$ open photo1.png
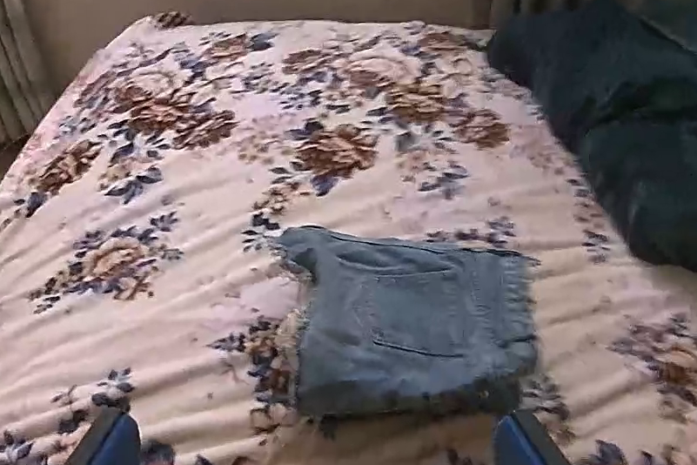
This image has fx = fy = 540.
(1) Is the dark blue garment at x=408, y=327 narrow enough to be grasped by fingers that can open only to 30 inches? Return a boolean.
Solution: true
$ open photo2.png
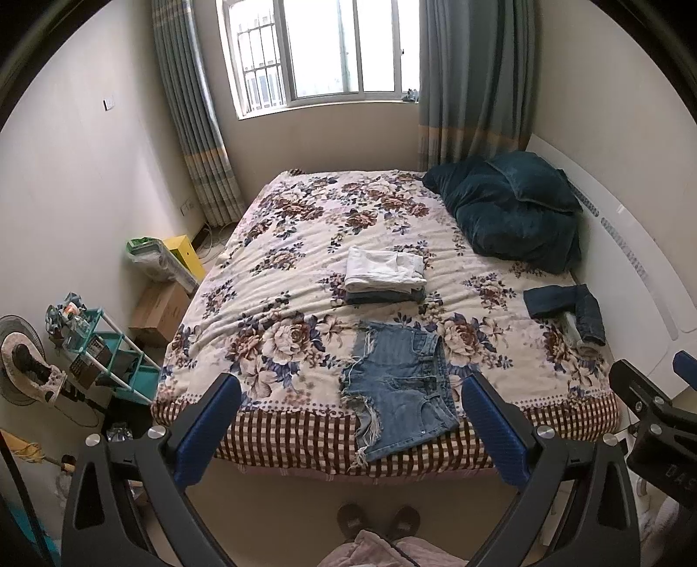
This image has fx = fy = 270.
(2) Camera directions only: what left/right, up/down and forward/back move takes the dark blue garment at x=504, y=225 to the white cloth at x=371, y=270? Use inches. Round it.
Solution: left by 25; down by 9; back by 2
